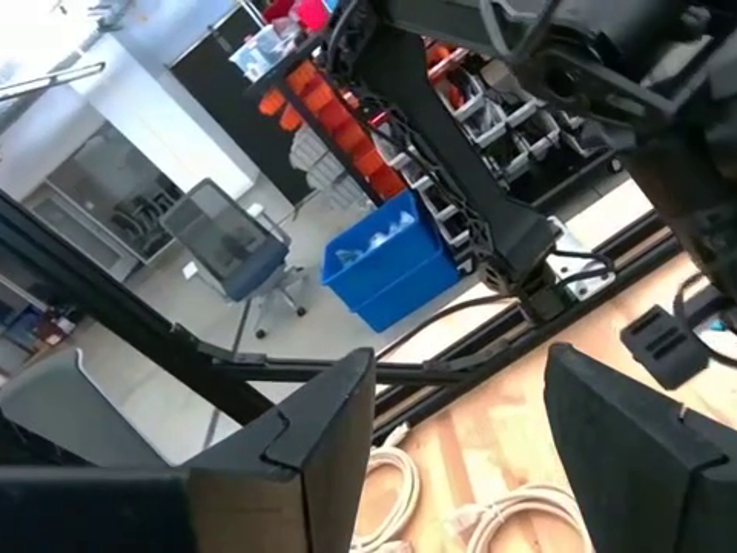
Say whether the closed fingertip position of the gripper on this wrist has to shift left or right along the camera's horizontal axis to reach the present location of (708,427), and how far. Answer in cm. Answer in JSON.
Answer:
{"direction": "right", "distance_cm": 2.7}

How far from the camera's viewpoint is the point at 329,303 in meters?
3.235

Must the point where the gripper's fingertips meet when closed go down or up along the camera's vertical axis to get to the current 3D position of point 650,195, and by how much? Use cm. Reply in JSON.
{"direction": "up", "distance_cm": 6.3}

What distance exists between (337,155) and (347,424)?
9.207ft

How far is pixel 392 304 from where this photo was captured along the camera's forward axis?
8.192ft

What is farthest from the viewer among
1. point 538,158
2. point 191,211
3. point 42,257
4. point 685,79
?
point 191,211

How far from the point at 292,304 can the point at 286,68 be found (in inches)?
60.50

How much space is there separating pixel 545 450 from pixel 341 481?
1.565ft

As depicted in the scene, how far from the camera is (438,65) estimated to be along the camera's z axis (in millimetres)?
2106

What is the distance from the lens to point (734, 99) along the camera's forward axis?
193 millimetres

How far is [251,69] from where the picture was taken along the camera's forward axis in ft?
8.911

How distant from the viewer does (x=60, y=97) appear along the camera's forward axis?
4.744 metres

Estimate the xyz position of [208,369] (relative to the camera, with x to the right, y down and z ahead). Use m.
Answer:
(-0.182, 0.106, 0.580)

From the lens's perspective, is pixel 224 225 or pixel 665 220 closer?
pixel 665 220

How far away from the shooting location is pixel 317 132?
275.6cm

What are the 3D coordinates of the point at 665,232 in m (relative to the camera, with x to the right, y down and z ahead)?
(0.364, -0.054, 0.574)

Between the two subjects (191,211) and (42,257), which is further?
(191,211)

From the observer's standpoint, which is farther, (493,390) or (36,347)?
(36,347)

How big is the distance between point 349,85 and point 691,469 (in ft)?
1.401

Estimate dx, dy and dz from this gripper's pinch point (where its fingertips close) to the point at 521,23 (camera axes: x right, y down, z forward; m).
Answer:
(0.058, -0.148, 0.138)

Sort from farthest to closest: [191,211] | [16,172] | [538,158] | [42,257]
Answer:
[16,172], [191,211], [538,158], [42,257]

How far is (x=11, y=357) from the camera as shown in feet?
16.784

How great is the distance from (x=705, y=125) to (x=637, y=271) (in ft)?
1.281

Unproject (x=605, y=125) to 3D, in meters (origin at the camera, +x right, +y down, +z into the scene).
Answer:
(0.119, -0.076, 0.238)

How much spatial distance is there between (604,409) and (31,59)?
5.534 m

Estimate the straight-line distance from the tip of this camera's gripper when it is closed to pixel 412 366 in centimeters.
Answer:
51.8

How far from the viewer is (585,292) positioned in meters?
0.573
